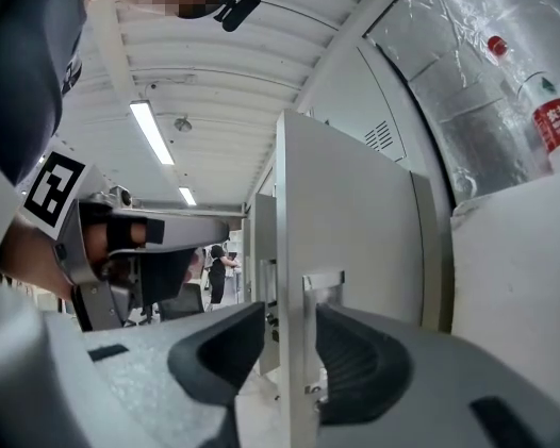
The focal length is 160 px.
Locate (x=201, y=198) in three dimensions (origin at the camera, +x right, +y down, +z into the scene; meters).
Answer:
(-2.375, -0.775, 4.636)

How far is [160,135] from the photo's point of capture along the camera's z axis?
4.900ft

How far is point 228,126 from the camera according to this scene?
1.966m

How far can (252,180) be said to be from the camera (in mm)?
3683

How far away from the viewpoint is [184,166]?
2.836 m

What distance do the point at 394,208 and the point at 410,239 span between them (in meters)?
0.059

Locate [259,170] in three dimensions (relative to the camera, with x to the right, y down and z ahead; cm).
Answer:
(-43.9, -110.7, 325.6)

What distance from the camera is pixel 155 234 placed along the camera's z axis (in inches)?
4.21

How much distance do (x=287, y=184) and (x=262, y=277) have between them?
0.254 metres

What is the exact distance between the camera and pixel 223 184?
379.1 centimetres

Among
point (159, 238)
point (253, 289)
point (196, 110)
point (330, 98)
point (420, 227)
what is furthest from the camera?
point (196, 110)

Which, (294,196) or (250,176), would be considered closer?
(294,196)

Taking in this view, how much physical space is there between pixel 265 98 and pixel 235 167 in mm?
1692

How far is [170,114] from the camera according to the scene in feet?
4.685

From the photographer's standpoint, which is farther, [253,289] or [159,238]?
[253,289]

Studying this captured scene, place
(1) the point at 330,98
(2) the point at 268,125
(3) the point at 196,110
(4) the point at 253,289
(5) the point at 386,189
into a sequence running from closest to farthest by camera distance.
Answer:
(5) the point at 386,189
(4) the point at 253,289
(1) the point at 330,98
(3) the point at 196,110
(2) the point at 268,125

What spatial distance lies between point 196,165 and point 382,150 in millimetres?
3314

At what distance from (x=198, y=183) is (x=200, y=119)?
2098mm

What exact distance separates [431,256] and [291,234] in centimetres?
24.2

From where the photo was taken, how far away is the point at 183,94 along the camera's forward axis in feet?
4.428

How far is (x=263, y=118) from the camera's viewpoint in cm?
188.3

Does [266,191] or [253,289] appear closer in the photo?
[253,289]

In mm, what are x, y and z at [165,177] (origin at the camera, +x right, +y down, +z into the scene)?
(-2522, -1028, 3098)
